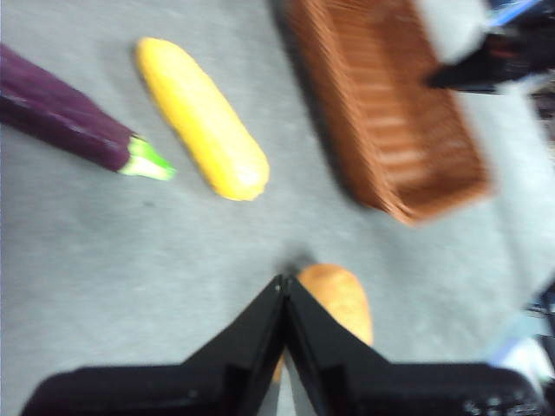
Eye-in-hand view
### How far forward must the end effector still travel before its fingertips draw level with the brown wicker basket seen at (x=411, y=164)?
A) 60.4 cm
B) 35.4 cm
B

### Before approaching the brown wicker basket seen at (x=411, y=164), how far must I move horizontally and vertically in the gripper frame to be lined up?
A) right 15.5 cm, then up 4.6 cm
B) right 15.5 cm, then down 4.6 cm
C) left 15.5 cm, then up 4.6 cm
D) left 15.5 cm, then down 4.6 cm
B

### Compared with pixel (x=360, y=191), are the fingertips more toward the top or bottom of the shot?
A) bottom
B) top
A

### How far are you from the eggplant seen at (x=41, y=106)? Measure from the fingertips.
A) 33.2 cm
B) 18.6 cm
B

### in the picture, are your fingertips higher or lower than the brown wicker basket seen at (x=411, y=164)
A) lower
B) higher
A

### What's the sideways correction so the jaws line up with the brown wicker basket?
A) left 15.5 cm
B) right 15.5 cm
B

